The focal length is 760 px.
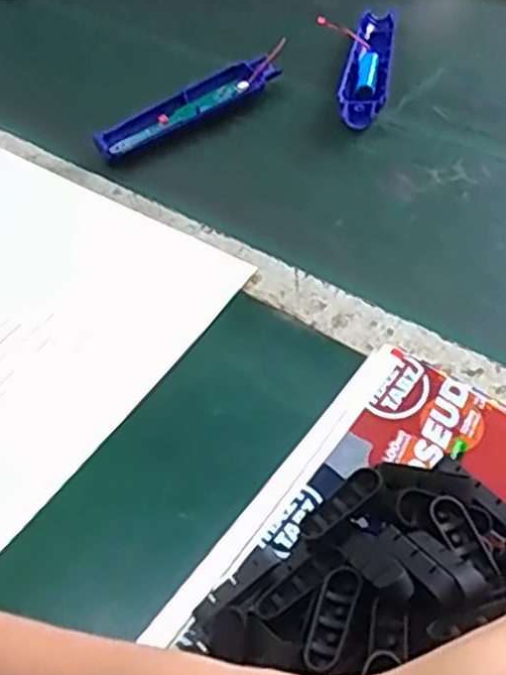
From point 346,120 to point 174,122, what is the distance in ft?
0.483

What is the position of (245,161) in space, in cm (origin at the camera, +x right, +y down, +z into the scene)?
(-0.6, -14.2, 60.4)

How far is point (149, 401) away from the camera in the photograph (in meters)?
0.471

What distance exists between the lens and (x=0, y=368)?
497 mm

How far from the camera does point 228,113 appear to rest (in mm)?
643

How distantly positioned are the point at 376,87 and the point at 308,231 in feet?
0.533

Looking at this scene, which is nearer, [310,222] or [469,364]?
[469,364]

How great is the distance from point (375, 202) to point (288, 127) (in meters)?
0.112

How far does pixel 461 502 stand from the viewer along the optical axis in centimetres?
36.9

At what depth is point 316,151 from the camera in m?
0.607

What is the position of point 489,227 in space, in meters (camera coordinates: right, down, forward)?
(0.168, -0.078, 0.535)

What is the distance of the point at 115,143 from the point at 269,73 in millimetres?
149

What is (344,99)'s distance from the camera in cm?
61.5

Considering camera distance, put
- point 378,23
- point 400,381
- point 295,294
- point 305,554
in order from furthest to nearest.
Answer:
point 378,23 > point 295,294 > point 400,381 > point 305,554

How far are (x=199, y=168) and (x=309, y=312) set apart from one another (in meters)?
0.180

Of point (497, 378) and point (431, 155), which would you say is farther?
point (431, 155)

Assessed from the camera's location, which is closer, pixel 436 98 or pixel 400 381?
pixel 400 381

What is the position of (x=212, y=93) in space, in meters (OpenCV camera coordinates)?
(-0.035, -0.213, 0.650)

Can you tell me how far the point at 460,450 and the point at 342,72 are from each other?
37.4 cm

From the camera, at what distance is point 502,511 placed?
0.379m

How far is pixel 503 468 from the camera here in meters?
0.405

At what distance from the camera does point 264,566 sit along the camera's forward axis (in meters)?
0.381

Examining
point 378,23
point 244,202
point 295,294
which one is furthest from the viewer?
point 378,23
